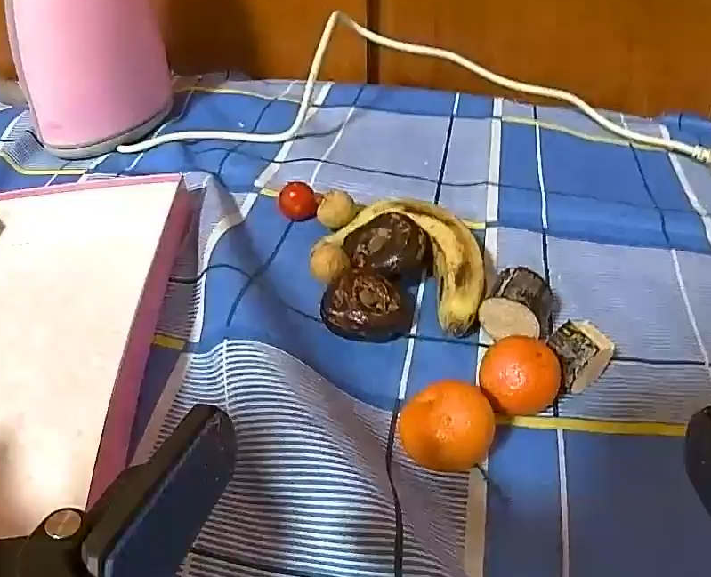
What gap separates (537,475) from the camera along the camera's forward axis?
22.7 cm

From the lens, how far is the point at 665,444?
0.755ft

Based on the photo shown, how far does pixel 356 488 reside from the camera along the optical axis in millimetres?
198

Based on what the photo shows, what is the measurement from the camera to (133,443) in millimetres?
241

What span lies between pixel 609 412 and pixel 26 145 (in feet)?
1.779

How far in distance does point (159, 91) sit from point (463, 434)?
414mm

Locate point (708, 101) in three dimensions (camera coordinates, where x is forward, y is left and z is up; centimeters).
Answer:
(47.4, -37.4, 20.0)

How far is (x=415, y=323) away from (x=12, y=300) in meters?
0.266

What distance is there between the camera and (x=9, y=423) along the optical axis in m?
0.245

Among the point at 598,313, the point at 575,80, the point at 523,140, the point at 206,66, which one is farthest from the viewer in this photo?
the point at 206,66

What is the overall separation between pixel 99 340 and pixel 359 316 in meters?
0.150

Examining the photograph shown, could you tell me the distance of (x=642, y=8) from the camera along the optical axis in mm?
433

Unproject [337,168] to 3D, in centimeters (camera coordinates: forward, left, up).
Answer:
(41.6, 1.5, 9.2)

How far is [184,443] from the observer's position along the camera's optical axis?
9.9 cm

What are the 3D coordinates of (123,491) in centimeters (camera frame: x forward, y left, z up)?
(8.3, 4.1, -3.4)

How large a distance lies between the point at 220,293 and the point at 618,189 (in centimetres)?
31.0

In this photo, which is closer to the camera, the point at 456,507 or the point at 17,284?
the point at 456,507

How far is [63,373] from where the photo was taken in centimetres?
27.1

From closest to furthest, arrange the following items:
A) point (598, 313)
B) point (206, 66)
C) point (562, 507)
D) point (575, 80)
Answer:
point (562, 507) < point (598, 313) < point (575, 80) < point (206, 66)

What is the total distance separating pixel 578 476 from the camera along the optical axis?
8.81 inches

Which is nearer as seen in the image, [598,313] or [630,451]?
[630,451]
